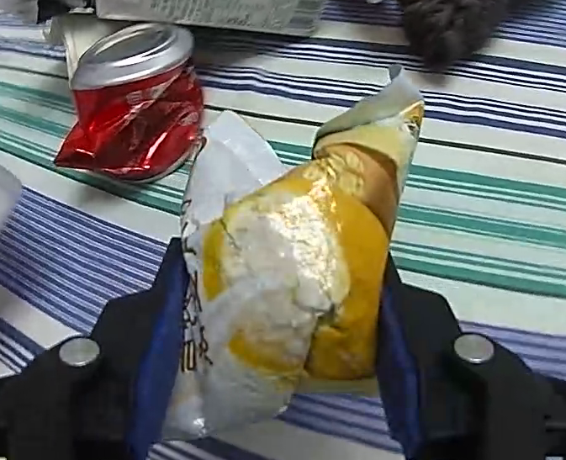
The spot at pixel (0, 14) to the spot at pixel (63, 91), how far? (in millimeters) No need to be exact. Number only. 159
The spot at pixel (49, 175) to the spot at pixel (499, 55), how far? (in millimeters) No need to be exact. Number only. 246
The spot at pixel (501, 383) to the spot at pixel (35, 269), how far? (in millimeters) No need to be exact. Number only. 220
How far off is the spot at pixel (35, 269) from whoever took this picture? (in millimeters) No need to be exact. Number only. 231
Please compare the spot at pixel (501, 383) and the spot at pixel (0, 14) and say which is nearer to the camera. spot at pixel (501, 383)
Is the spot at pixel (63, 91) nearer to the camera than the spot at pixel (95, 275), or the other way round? spot at pixel (95, 275)
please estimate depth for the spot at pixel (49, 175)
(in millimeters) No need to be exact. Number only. 259
